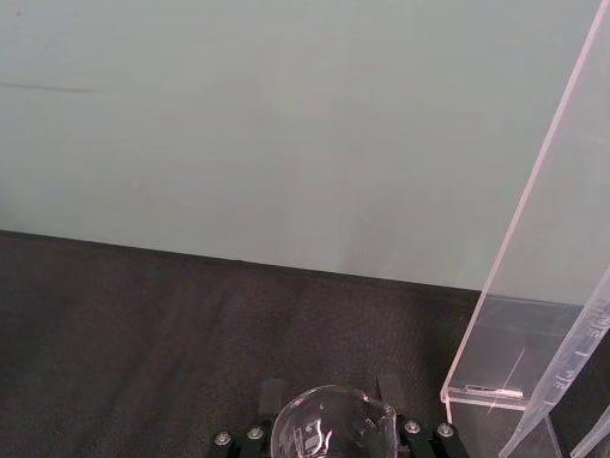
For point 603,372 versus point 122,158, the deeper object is point 122,158.
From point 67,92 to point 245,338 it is 0.44 m.
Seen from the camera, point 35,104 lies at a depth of 0.56 m.
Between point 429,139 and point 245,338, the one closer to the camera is point 245,338.
